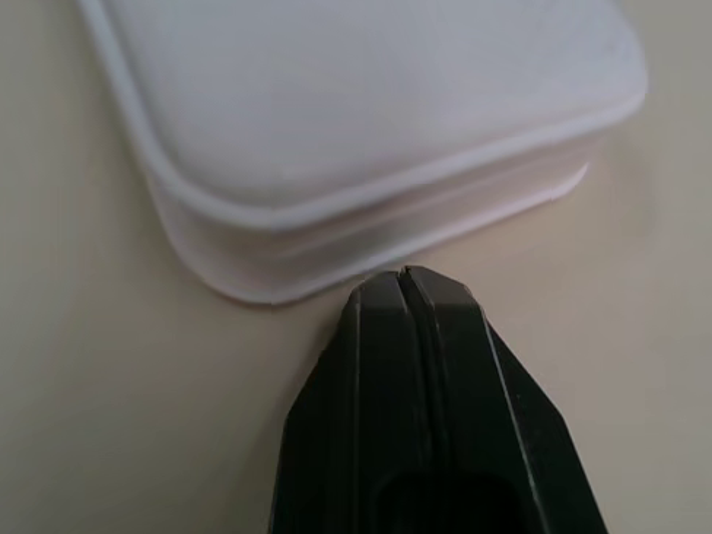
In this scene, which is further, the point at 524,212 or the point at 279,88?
the point at 524,212

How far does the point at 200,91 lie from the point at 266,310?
0.126ft

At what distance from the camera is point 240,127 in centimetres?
7.5

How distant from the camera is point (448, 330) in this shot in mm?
69

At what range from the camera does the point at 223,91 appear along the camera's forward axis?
7.8 cm

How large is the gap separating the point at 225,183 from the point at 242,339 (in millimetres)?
33

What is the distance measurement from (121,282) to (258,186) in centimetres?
3.8

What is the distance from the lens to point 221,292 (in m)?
0.098

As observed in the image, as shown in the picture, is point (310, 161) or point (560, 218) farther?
point (560, 218)

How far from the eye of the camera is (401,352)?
6.8cm

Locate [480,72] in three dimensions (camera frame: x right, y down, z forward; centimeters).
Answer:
(1.9, -2.9, 8.6)

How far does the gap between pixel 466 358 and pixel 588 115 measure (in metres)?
0.048

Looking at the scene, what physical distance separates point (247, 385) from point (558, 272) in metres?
0.061

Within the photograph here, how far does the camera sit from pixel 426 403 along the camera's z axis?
0.205 feet

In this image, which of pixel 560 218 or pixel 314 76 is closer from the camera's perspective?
pixel 314 76

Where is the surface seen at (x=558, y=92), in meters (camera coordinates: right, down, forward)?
(0.031, -0.027, 0.087)

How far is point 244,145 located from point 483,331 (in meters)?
0.038

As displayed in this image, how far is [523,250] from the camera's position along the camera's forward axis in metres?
0.111

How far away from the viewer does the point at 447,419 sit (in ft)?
0.197

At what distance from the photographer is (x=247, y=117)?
0.249ft

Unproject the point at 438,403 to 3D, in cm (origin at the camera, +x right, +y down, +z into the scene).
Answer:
(0.9, 1.5, 6.2)
